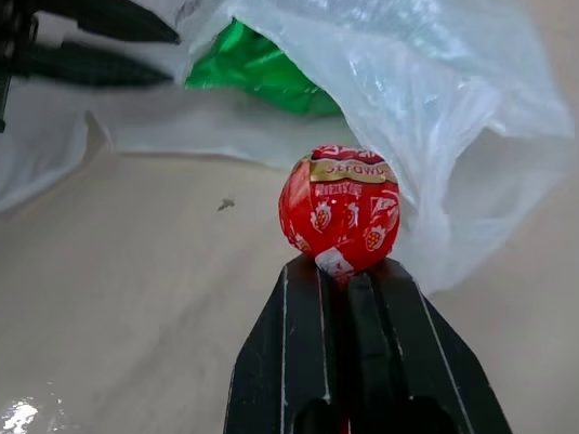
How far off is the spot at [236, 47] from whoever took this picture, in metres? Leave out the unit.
0.214
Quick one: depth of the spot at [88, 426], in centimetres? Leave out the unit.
14.3
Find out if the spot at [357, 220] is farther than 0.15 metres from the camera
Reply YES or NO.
NO
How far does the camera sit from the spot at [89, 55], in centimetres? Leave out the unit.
20.7
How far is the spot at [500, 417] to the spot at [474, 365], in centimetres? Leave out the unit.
0.7
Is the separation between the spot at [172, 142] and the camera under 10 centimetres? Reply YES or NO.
NO
